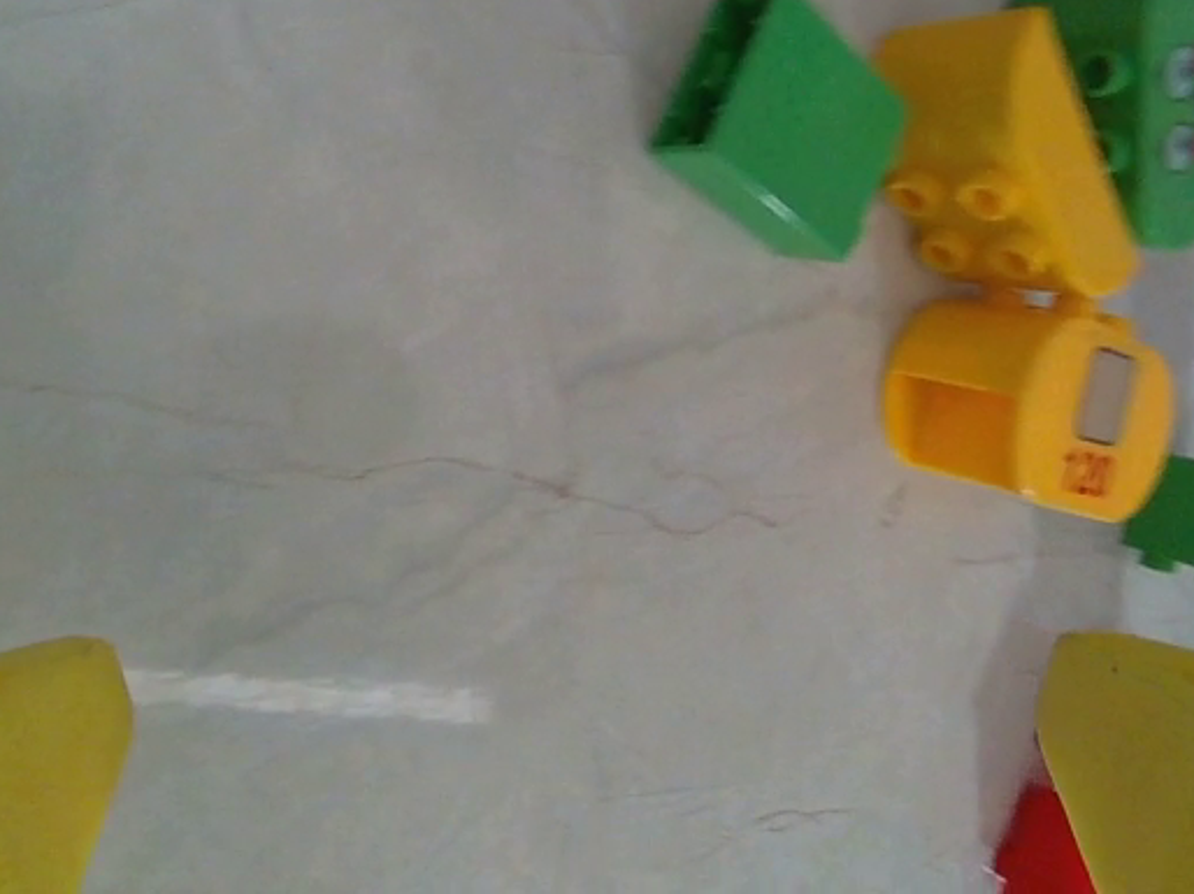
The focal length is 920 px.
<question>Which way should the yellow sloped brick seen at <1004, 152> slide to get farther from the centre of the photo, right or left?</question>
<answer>right</answer>
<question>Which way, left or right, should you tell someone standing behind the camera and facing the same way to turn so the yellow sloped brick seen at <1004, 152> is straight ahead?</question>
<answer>right</answer>
